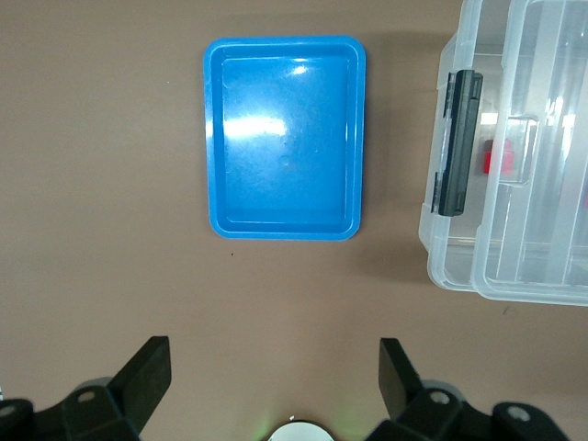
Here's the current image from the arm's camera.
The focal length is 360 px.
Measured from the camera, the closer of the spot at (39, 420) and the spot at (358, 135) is the spot at (39, 420).
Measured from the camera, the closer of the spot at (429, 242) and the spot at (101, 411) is the spot at (101, 411).
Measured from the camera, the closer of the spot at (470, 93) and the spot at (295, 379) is the spot at (470, 93).
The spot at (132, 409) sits 12 cm from the camera.
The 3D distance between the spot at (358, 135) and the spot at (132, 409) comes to 53 cm.
